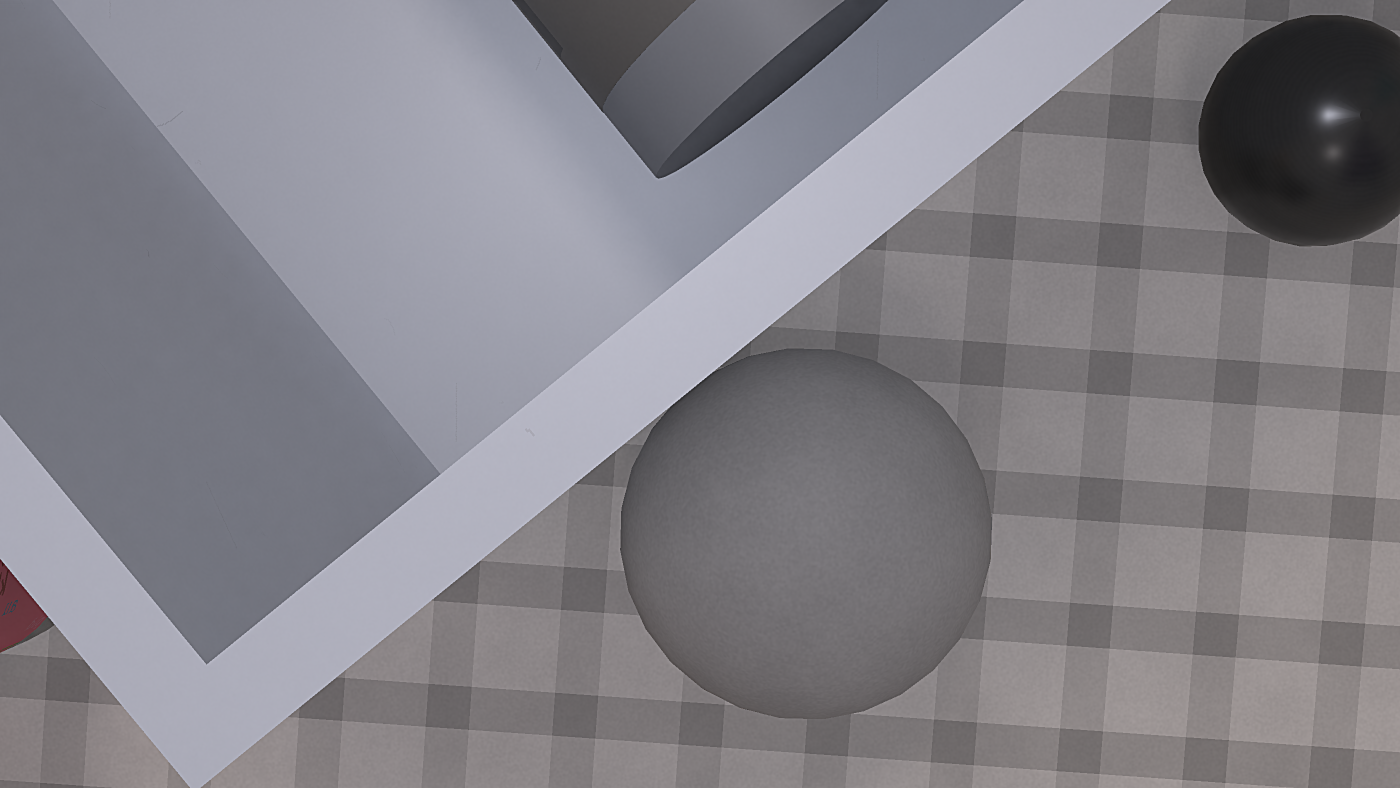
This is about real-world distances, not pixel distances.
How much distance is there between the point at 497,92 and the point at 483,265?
3.4 centimetres

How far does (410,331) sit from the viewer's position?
1.043 feet

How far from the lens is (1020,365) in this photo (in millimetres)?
322

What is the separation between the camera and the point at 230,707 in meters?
0.152

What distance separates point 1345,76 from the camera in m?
0.279

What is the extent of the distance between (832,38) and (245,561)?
0.158 m

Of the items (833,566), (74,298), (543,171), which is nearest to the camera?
(74,298)

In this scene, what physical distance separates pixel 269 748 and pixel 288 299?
9.1 cm

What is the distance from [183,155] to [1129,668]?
0.215 m

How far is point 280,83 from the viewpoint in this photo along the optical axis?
1.037 ft

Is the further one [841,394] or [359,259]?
[359,259]

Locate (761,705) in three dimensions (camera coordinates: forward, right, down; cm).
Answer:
(27.4, 1.1, 5.3)

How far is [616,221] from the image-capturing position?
31.7cm

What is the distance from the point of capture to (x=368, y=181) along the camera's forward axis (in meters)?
0.317

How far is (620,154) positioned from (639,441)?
0.188 feet

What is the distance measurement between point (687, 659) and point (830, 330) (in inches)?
3.18

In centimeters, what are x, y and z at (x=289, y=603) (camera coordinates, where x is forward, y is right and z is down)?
(15.2, -3.9, 2.0)

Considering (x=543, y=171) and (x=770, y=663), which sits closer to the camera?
(x=770, y=663)

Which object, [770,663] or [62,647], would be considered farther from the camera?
[62,647]

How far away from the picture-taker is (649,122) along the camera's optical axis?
10.63 inches

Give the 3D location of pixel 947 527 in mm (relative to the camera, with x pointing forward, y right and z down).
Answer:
(264, 41, 22)

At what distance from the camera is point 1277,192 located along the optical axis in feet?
0.941

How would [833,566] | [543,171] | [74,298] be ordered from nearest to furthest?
[74,298] → [833,566] → [543,171]
